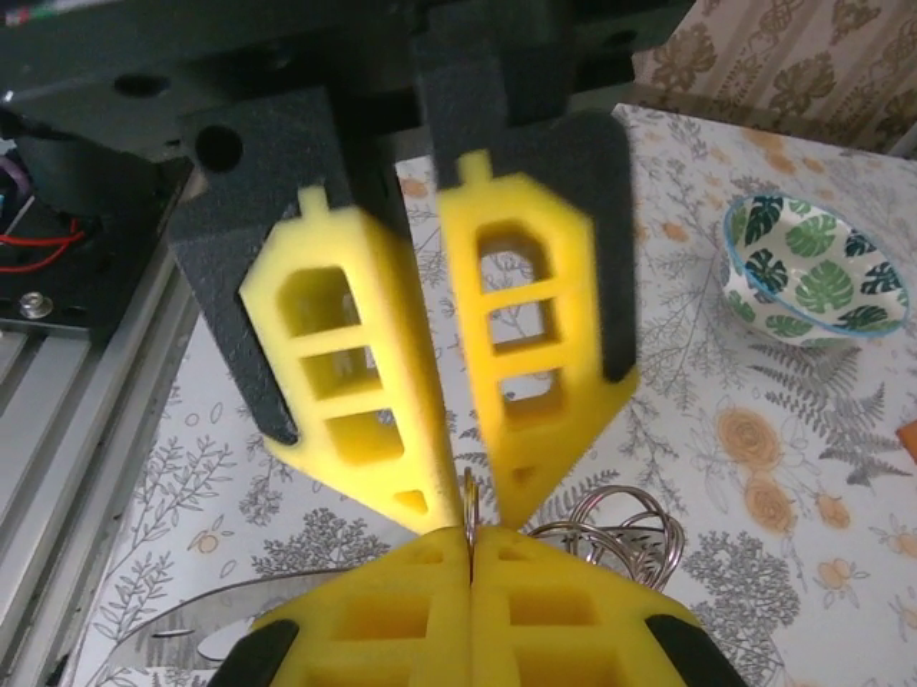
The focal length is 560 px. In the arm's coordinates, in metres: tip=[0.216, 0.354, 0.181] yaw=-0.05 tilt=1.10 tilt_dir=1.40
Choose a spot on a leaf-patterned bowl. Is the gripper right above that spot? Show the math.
Leaf-patterned bowl: at (804, 275)
Spot straight below the gripper: (378, 680)
Error right in the image ≈ 0.286 m
Error up in the image ≈ 0.250 m
Image right, in the arm's axes = (cos(yaw), sin(yaw)) = (cos(-0.05), sin(-0.05)) = (0.999, -0.050)
Image up, in the arm's axes = (-sin(yaw), cos(yaw)) = (0.050, 0.999)
Move = error right × image right + error up × image up = 0.286 × (0.999, -0.050) + 0.250 × (0.050, 0.999) = (0.298, 0.235) m
Goal = tip + move = (0.216, 0.354) + (0.298, 0.235) = (0.514, 0.589) m
Length of the move = √(0.298² + 0.235²) = 0.380 m
Lined up (within 0.02 m)? 0.380 ≥ 0.02, so no
